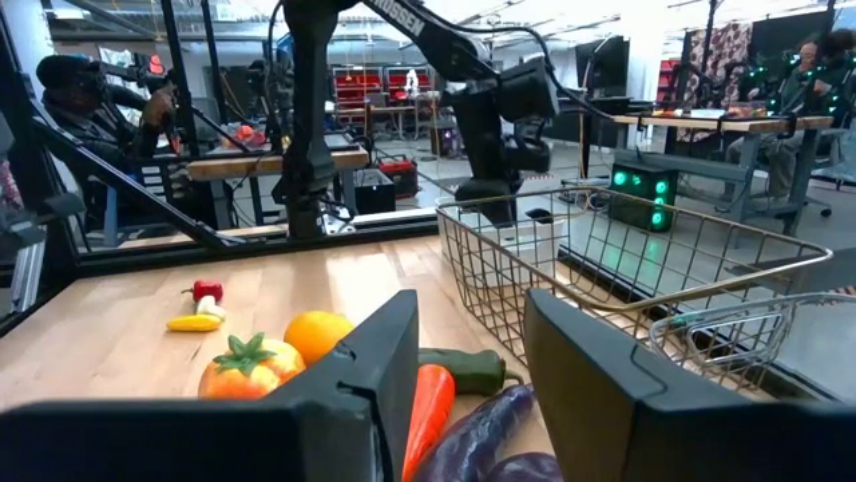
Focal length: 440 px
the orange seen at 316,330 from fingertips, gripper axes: Left by 11.7 cm, then down by 16.3 cm, then forward by 25.3 cm.
